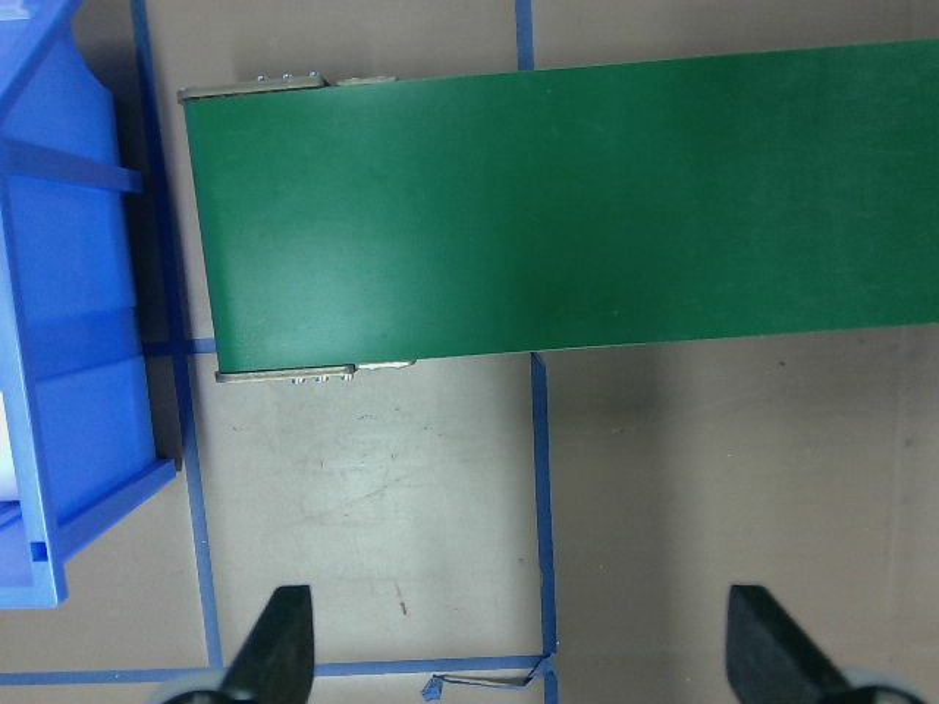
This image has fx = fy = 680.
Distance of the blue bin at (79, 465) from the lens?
37.5 cm
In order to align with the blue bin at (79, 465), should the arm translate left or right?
Left
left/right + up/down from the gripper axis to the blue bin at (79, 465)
23.1 cm left, 2.8 cm down
